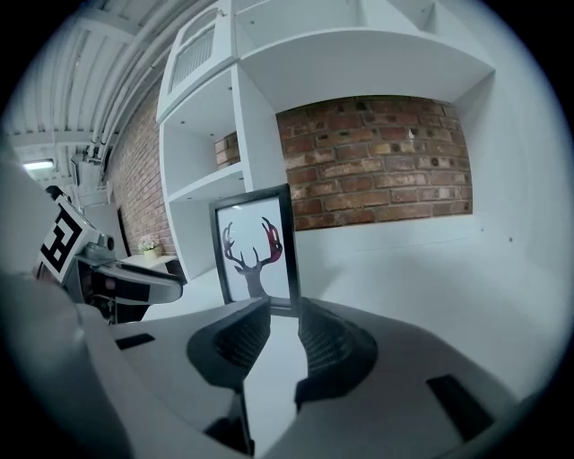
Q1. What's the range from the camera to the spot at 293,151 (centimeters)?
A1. 46.2

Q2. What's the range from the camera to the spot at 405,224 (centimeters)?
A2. 33.8

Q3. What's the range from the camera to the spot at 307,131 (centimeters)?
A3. 42.9

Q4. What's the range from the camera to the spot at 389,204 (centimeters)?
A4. 41.0

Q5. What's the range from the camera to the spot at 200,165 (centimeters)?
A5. 39.1

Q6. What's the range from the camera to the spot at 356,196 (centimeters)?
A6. 44.0

